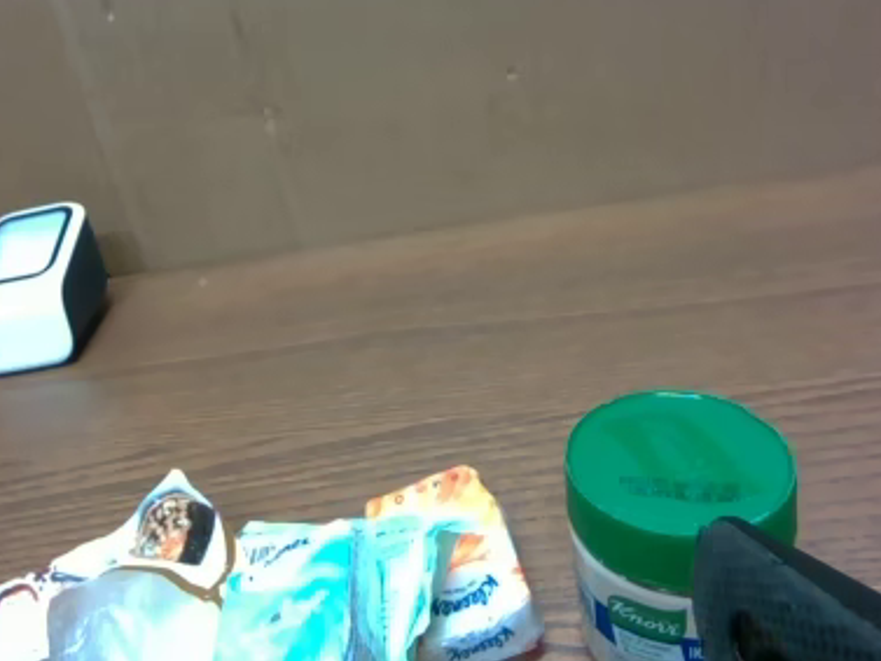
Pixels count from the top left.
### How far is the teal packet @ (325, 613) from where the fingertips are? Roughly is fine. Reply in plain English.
Roughly 6 in.

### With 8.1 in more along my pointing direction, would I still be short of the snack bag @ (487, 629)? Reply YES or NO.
NO.

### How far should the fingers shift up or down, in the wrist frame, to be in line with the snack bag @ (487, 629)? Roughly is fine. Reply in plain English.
The snack bag @ (487, 629) is 6 in down.

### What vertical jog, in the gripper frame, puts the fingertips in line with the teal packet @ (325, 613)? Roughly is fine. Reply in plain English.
Move 4 in down.

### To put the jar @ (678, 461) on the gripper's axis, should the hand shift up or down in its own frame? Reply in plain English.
The gripper should go down.

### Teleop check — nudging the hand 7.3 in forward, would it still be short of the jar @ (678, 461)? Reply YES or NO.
NO.

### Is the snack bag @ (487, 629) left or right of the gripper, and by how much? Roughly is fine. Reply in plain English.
2 in right.

